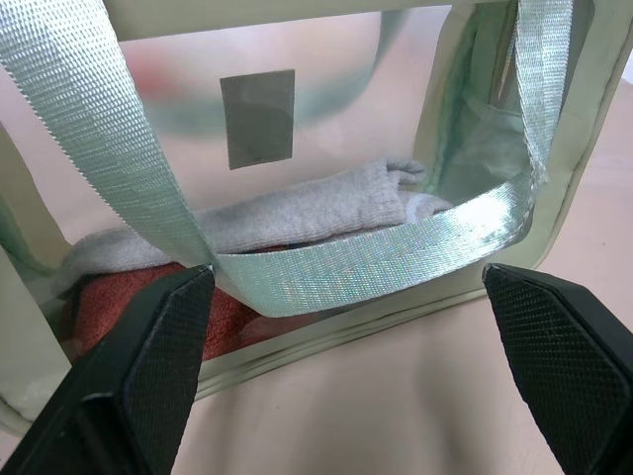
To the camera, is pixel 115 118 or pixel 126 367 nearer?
pixel 126 367

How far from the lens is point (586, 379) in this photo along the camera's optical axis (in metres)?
0.066

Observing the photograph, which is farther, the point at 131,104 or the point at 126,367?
the point at 131,104

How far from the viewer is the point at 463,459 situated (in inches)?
5.51

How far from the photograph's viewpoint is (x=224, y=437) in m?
0.147

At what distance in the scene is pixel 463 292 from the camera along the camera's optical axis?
0.192m

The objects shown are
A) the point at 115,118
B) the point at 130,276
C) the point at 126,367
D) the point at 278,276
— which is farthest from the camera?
the point at 130,276

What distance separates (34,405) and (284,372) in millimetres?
89

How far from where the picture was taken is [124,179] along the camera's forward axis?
8.7 centimetres

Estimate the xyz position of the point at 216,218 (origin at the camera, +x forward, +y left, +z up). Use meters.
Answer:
(0.171, 0.042, 0.009)

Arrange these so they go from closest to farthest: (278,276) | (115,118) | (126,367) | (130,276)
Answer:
(126,367) < (115,118) < (278,276) < (130,276)

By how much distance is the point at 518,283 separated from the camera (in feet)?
0.290

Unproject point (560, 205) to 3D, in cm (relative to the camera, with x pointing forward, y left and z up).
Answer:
(18.6, -12.0, 1.6)

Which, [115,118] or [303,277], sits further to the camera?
[303,277]

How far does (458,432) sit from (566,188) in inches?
4.73

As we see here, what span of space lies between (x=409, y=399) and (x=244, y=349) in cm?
7.2

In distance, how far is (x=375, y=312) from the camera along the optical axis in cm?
18.3

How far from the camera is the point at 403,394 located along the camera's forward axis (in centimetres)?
16.0

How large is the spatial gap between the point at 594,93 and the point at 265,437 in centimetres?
18.5

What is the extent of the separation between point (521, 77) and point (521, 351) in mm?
82

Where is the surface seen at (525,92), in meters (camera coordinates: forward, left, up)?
(0.121, -0.068, 0.046)

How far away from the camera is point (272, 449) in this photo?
0.472 feet

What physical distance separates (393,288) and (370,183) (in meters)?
0.075
